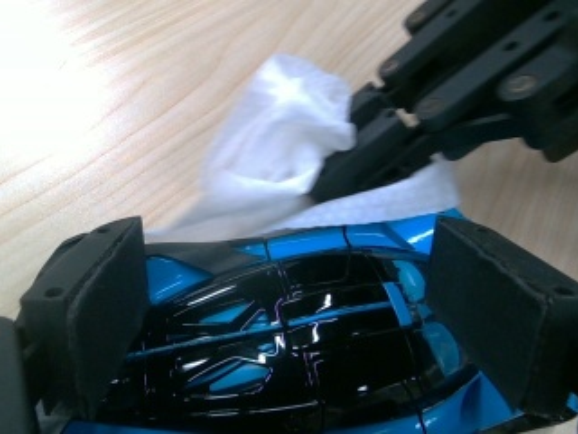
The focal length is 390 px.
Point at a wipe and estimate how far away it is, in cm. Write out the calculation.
Location: (288, 127)
Edges: (283, 54), (303, 226)
Size in the image = sqrt((303 - 283)**2 + (226 - 54)**2) = 173 px
Actual size ~ 4.9 cm
Depth = focal length * actual size / size in the image = 390 * 4.9 / 173 = 11.0 cm
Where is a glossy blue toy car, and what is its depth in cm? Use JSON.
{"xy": [293, 342], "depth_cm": 8.9}
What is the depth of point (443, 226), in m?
0.08
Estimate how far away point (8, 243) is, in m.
0.13
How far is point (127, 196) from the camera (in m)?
0.15
